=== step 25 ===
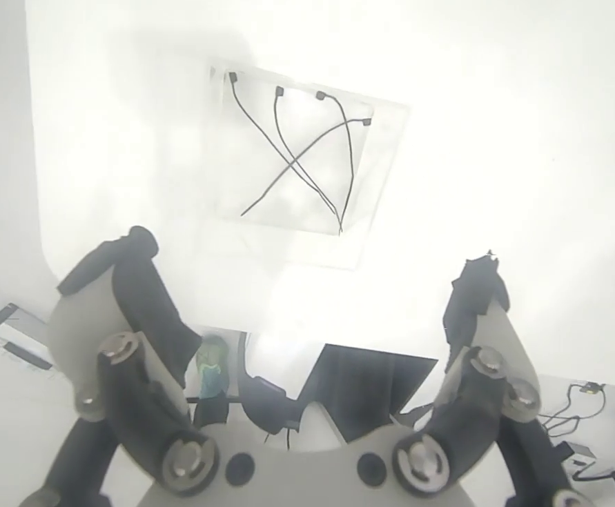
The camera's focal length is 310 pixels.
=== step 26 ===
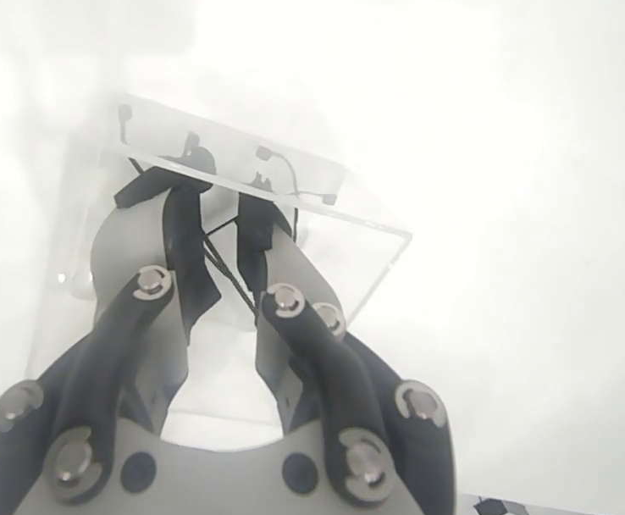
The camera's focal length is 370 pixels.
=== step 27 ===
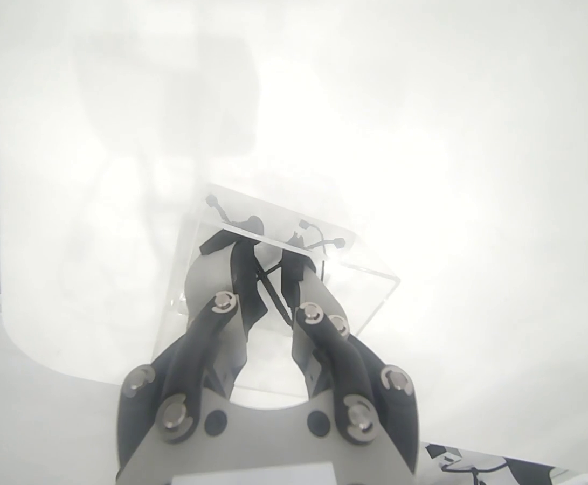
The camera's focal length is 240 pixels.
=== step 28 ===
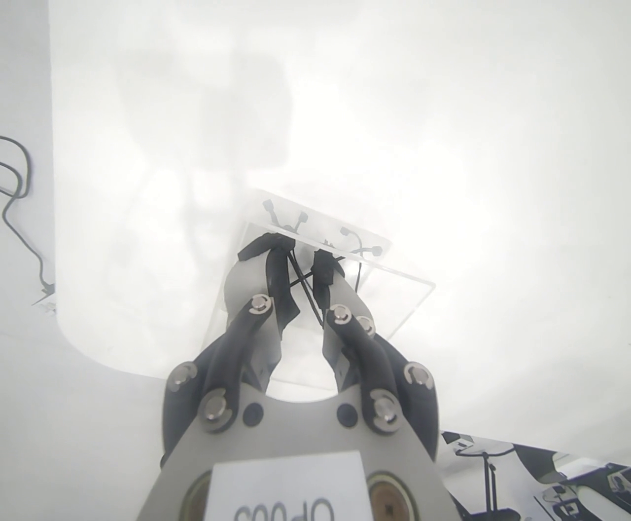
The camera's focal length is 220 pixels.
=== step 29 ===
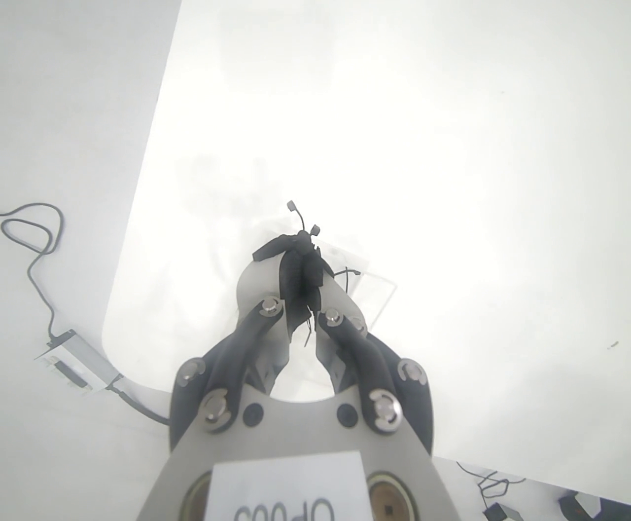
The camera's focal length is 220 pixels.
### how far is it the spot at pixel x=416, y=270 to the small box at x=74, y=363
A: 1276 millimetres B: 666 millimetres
A

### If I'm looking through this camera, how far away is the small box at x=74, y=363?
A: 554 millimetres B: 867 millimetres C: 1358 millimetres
B

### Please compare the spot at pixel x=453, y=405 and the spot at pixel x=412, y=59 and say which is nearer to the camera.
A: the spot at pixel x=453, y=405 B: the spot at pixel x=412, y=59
B

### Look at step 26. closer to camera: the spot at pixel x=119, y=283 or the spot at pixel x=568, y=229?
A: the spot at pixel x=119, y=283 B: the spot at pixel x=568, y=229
A

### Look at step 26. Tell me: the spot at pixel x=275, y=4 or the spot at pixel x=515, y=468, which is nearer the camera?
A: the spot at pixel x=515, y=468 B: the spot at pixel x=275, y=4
B

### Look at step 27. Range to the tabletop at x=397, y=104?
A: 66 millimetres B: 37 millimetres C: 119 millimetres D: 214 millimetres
C

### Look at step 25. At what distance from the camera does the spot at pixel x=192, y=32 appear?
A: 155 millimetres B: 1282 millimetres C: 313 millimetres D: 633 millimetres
A

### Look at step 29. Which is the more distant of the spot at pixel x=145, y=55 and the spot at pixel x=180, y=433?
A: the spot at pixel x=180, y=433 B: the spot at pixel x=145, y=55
B

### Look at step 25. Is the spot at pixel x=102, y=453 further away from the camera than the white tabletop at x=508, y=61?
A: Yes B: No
B

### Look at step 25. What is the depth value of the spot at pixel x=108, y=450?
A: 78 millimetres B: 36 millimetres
A

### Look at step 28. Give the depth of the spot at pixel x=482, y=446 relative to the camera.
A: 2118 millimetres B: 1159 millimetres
A

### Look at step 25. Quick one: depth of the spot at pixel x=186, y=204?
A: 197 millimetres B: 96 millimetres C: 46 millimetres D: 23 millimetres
A

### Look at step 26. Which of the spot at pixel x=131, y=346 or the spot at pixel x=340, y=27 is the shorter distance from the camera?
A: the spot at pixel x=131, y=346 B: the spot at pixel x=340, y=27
A

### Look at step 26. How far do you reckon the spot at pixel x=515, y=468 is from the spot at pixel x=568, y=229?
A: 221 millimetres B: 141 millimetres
A

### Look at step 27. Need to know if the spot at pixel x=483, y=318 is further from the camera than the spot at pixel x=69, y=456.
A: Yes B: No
B

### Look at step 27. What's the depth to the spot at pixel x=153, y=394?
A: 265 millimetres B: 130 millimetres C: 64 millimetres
C

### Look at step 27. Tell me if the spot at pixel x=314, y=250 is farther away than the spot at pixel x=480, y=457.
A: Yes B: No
B

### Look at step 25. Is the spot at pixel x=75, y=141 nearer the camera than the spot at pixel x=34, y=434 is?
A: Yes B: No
A

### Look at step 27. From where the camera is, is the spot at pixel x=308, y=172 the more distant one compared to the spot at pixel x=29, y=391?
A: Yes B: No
B

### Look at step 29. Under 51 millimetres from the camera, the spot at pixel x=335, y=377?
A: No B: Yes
A

